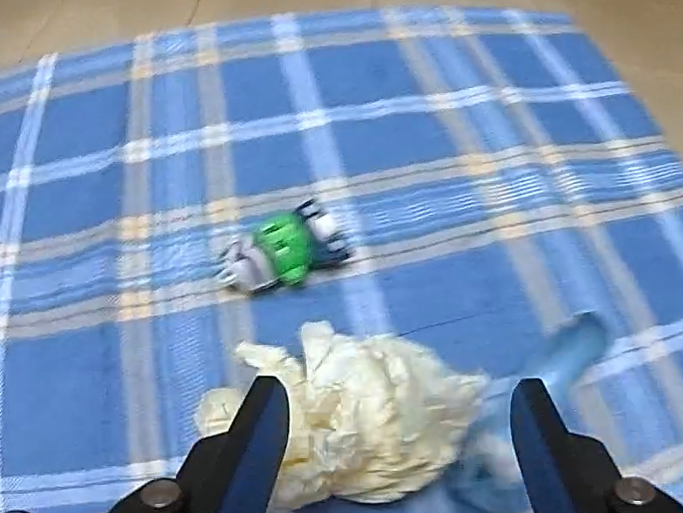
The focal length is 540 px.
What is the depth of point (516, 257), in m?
0.215
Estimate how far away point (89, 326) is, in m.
0.176
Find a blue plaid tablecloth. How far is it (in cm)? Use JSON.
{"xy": [65, 165], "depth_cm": 22.0}
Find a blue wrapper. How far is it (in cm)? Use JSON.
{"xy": [565, 356], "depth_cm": 17.5}
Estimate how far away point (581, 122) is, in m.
0.274
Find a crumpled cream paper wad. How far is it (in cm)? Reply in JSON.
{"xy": [365, 430], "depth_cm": 13.9}
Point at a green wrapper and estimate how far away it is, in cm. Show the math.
Location: (283, 256)
Opposite edges: (220, 281), (338, 225)
Apparent span = sqrt((338 - 220)^2 + (281 - 225)^2) = 131 px
Real span: about 4.9 cm
Depth = focal length * real span / apparent span = 540 * 4.9 / 131 = 20.2 cm
